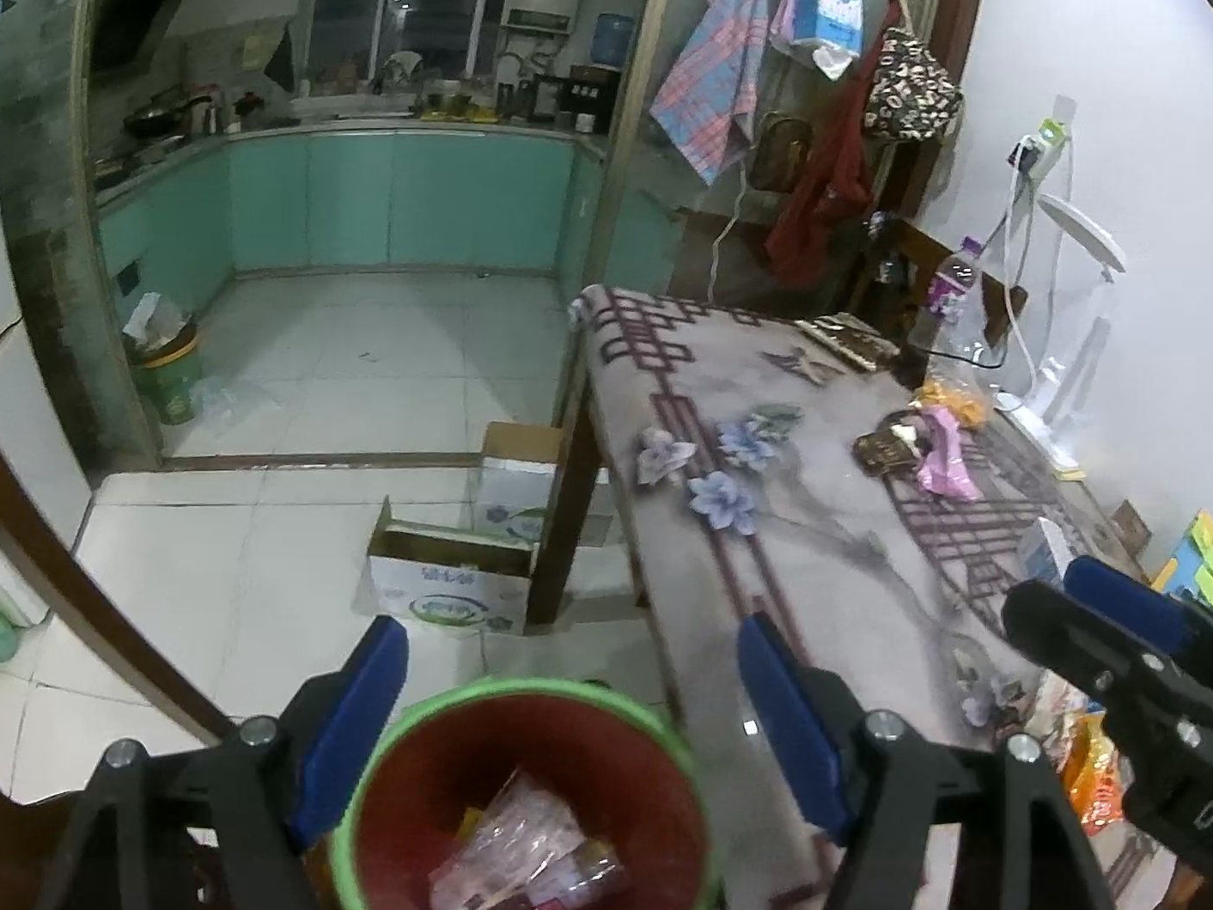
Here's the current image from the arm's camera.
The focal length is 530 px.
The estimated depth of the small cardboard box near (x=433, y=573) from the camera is 98.3 cm.
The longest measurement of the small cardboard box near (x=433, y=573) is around 32.5 cm.
